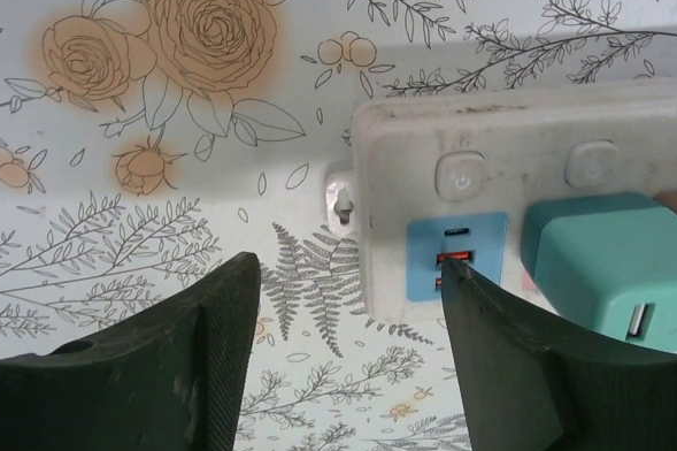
Looking at the image, the socket strip located at 631,136 is positioned relative to the teal plug located at 618,264 in this vertical direction: up.
If the blue USB block located at 478,235 were picked up and set down at the socket strip located at 631,136, it would have traveled across the image to the right.
From the camera's view, relative to the teal plug located at 618,264, the blue USB block located at 478,235 is on the left.
Sliding the blue USB block located at 478,235 over to the socket strip located at 631,136 would move it in the image in this vertical direction: up.
